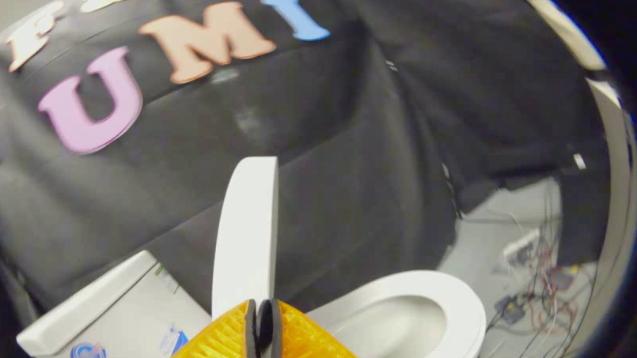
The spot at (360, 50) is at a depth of 91.6 cm.
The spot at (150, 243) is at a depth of 52.4 cm.
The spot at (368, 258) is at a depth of 81.1 cm.
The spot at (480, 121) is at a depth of 95.1 cm.
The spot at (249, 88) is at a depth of 66.6 cm.
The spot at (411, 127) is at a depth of 98.7 cm.
